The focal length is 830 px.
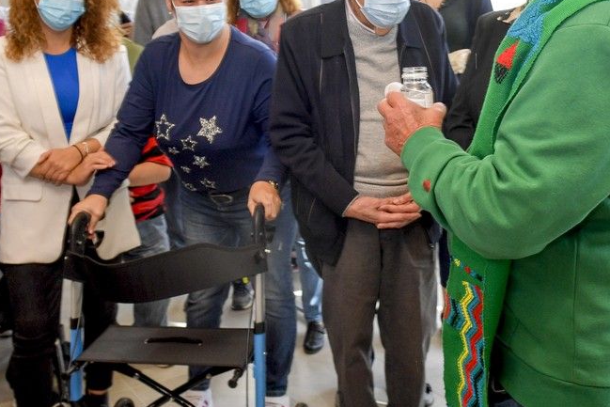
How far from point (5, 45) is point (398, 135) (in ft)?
5.70

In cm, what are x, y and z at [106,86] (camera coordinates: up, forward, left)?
(40, 279, 66)

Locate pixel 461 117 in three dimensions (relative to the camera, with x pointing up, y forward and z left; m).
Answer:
(0.24, 2.29, -0.44)

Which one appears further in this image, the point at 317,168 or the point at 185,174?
the point at 185,174

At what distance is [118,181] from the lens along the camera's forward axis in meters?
2.62

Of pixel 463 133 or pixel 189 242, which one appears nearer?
pixel 463 133

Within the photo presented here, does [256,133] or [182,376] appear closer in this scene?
[256,133]

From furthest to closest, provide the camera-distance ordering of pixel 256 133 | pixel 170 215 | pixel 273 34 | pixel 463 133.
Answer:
pixel 273 34
pixel 170 215
pixel 256 133
pixel 463 133

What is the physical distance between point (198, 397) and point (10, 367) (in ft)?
2.39

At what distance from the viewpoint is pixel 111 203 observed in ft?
9.19

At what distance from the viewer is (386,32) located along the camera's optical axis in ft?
7.88

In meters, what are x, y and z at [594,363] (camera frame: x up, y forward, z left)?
(-0.24, 1.26, -0.44)

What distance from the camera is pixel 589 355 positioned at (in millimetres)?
1257

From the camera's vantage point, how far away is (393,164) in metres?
2.39

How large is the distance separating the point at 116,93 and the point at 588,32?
2021mm

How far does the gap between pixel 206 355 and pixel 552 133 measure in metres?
1.44

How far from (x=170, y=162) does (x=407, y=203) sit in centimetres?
95

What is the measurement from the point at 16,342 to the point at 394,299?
1217 mm

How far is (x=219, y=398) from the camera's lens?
3.34 meters

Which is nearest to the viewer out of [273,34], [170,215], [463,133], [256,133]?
[463,133]

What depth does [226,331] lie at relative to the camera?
2482 millimetres

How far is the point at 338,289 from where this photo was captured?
8.16 ft

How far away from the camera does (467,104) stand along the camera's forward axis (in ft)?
7.45
